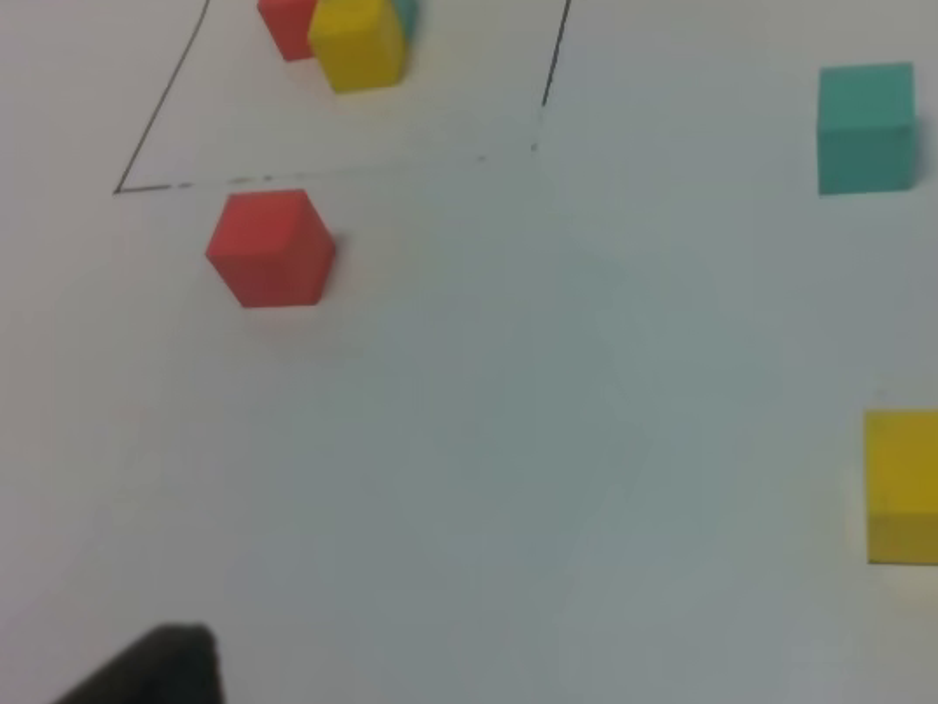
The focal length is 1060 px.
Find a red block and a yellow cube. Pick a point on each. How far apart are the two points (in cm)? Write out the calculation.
Red block: pixel (269, 250), depth ≈ 45.1 cm
Yellow cube: pixel (930, 460), depth ≈ 34.1 cm
Difference across the image ≈ 25.4 cm
Depth difference = 45.1 − 34.1 = 11.0 cm
Total distance = √(difference across the image² + depth difference²) = √(25.4² + 11.0²) = 27.7 cm
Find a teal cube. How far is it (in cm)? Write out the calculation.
Pixel: (867, 102)
Opposite edges: (864, 66), (869, 190)
Span in the image = √((869 − 864)² + (190 − 66)²) = 124 px
True span ≈ 5.2 cm
Distance from the camera = focal length × true span / span in the image = 1060 × 5.2 / 124 = 44.5 cm
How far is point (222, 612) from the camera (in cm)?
38.9
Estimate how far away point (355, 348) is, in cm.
46.0
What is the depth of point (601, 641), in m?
0.358
